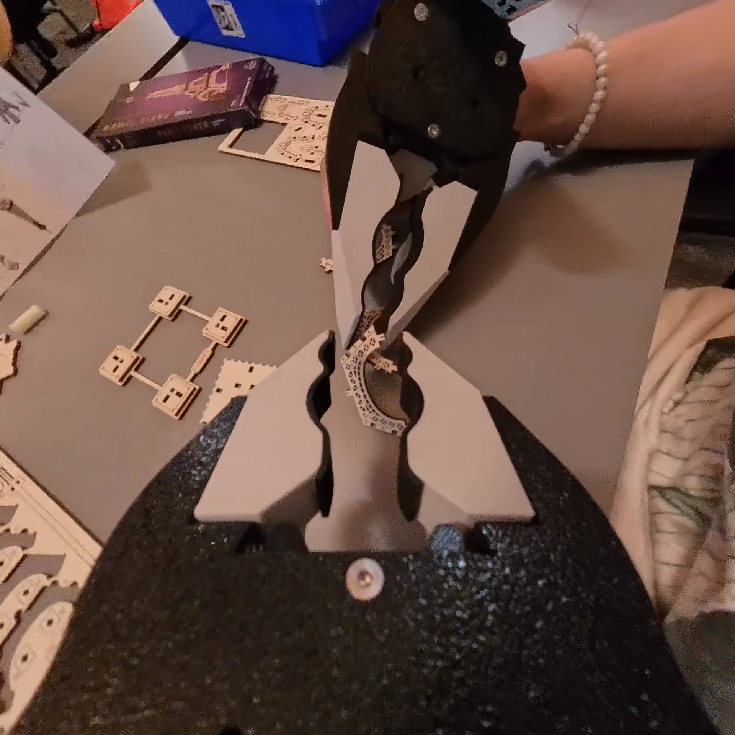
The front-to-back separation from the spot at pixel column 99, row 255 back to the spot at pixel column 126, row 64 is 0.134 m.
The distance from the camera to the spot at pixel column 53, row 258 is 0.293 m.
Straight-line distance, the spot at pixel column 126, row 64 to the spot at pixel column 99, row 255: 0.347 m.
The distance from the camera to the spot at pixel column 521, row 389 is 0.183 m.
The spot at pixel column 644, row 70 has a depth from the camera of 0.187 m.
